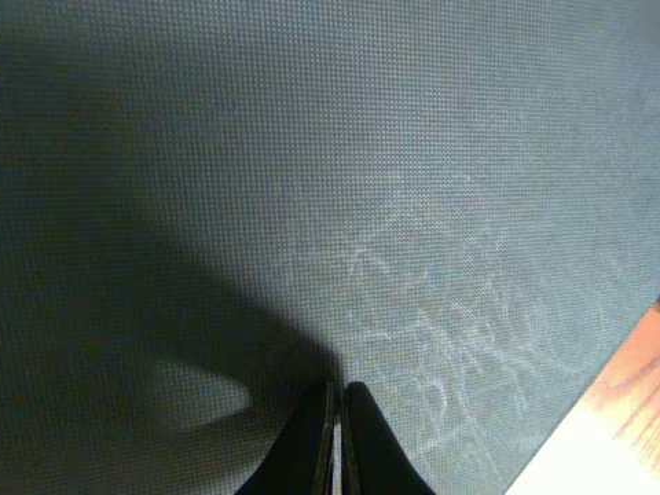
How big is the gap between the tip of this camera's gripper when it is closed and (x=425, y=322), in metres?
0.028

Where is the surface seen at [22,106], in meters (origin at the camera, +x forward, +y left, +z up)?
(0.072, 0.050, 0.023)

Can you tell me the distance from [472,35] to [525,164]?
0.033m

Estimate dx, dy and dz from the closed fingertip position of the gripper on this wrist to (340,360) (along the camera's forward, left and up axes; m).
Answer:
(-0.001, -0.002, 0.010)

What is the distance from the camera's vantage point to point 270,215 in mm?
87

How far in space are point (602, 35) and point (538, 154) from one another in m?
0.034

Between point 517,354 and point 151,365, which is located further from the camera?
point 517,354

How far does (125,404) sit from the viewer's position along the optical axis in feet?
0.269

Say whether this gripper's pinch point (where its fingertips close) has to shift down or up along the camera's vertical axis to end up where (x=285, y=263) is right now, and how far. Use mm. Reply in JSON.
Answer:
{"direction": "up", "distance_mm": 31}

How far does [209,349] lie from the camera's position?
0.085m

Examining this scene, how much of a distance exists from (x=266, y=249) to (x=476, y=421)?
0.069m

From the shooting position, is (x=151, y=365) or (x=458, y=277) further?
(x=458, y=277)

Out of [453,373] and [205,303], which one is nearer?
[205,303]

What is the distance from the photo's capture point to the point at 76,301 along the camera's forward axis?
77mm

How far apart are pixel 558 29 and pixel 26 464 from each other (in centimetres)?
14.4

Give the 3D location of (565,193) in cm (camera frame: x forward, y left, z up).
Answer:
(11.4, -6.1, 1.4)

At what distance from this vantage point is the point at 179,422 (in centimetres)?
8.5

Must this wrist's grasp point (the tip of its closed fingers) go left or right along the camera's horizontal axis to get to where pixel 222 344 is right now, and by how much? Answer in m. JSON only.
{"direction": "left", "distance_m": 0.021}

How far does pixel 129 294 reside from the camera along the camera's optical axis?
0.080 meters

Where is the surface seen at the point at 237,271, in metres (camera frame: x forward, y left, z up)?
(0.086, 0.018, -0.005)

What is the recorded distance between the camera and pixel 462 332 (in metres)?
0.106

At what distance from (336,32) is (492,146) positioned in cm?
4.5

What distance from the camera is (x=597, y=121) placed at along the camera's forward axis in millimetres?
114

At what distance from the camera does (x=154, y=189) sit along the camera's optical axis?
0.079m

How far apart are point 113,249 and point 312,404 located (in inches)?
1.77
